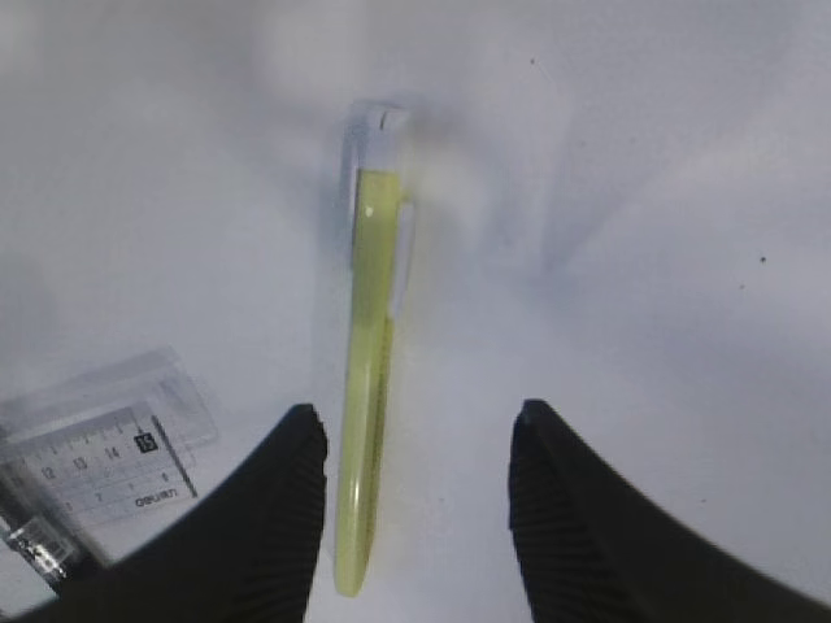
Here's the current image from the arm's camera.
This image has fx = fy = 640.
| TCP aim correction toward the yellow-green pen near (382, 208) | left: 0.006 m / up: 0.033 m |
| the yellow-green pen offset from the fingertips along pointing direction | 0.030 m |
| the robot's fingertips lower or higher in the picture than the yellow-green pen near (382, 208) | lower |
